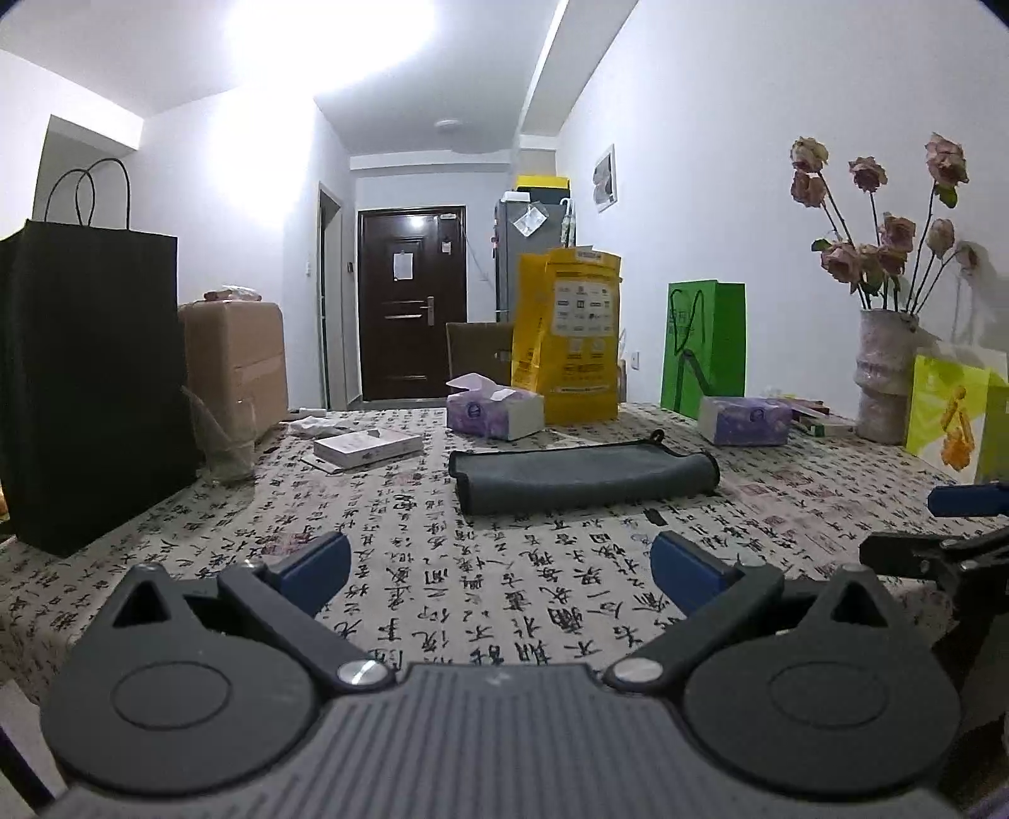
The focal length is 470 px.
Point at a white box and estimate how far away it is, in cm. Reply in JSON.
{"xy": [369, 446], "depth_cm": 61.8}
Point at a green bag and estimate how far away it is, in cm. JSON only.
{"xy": [704, 344], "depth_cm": 83.4}
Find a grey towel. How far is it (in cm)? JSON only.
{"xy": [584, 476], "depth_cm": 50.0}
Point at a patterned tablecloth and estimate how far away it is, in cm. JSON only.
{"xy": [505, 567], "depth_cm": 36.1}
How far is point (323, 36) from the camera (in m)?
1.998
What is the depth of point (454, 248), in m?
4.809
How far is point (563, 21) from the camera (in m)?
1.834
